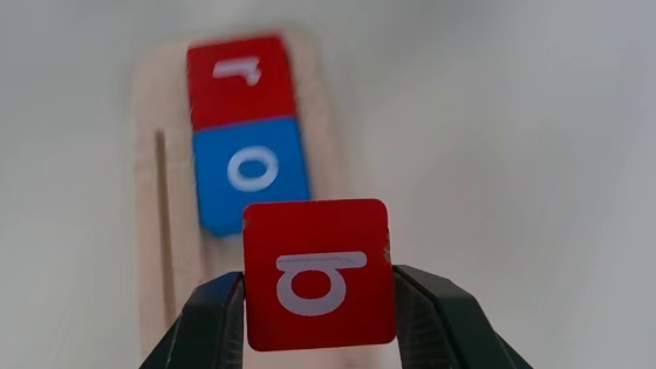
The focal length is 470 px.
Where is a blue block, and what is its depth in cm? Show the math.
Pixel: (248, 163)
Edge pixels: (196, 185), (305, 167)
Span in the image = √((305 - 196)² + (185 - 167)²) = 110 px
Real span ≈ 3.4 cm
Distance from the camera = focal length · real span / span in the image = 470 · 3.4 / 110 = 14.5 cm
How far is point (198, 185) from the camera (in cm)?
14.6
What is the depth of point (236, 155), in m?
0.145
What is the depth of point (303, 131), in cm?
15.0
